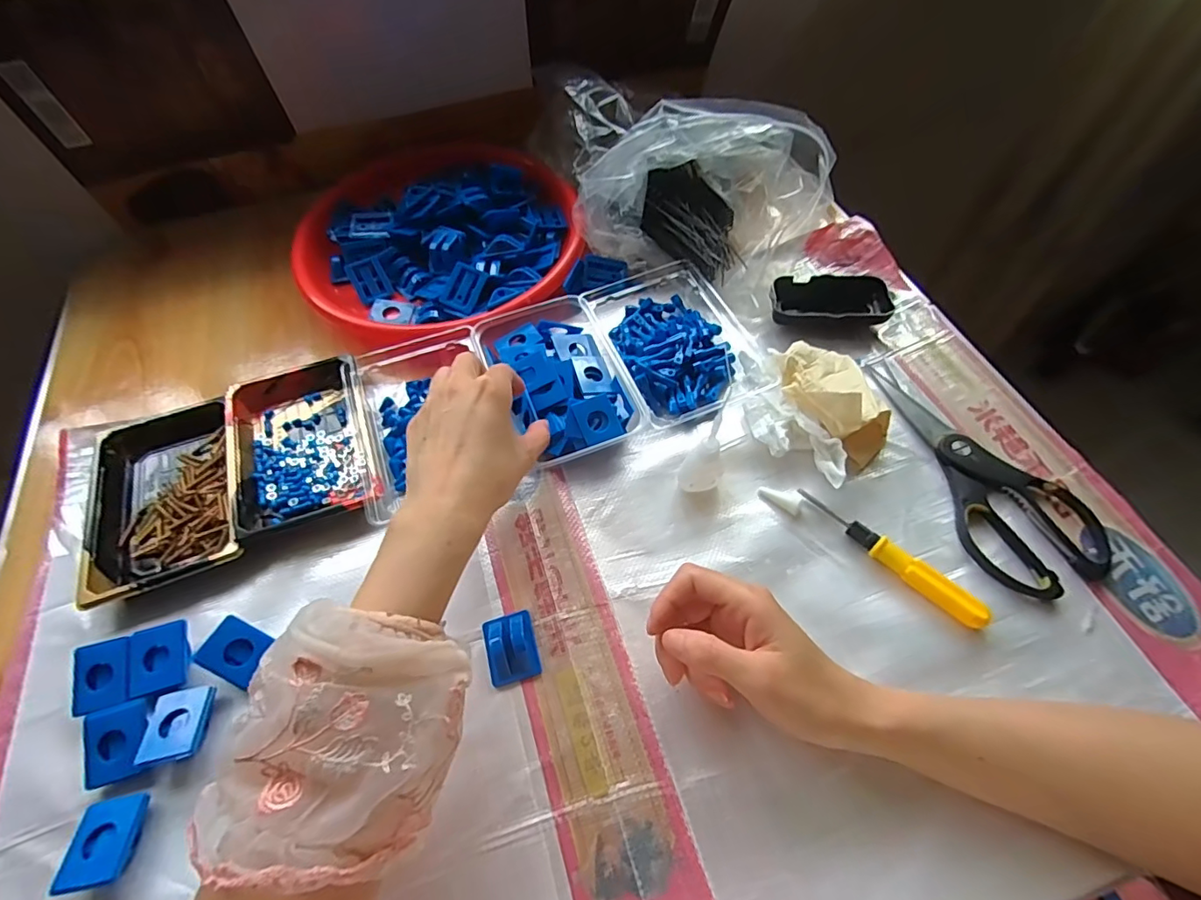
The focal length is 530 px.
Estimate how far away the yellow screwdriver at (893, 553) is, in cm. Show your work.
Opposite edges: (799, 489), (987, 626)
Physical size across the view ≈ 16.8 cm
Size in pixels = sqrt((987 - 799)^2 + (626 - 489)^2) = 233 px
Depth = focal length * physical size / size in pixels = 530 * 16.8 / 233 = 38.2 cm
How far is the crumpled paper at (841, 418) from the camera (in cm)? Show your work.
Opposite edges: (790, 345), (870, 462)
Physical size across the view ≈ 11.6 cm
Size in pixels = sqrt((870 - 790)^2 + (462 - 345)^2) = 142 px
Depth = focal length * physical size / size in pixels = 530 * 11.6 / 142 = 43.3 cm
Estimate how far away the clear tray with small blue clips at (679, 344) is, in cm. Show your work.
Opposite edges: (641, 273), (716, 412)
Physical size across the view ≈ 14.7 cm
Size in pixels = sqrt((716 - 641)^2 + (412 - 273)^2) = 158 px
Depth = focal length * physical size / size in pixels = 530 * 14.7 / 158 = 49.3 cm
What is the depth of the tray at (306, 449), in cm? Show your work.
Opposite edges: (346, 359), (239, 538)
Physical size across the view ≈ 17.6 cm
Size in pixels = sqrt((346 - 239)^2 + (538 - 359)^2) = 209 px
Depth = focal length * physical size / size in pixels = 530 * 17.6 / 209 = 44.6 cm
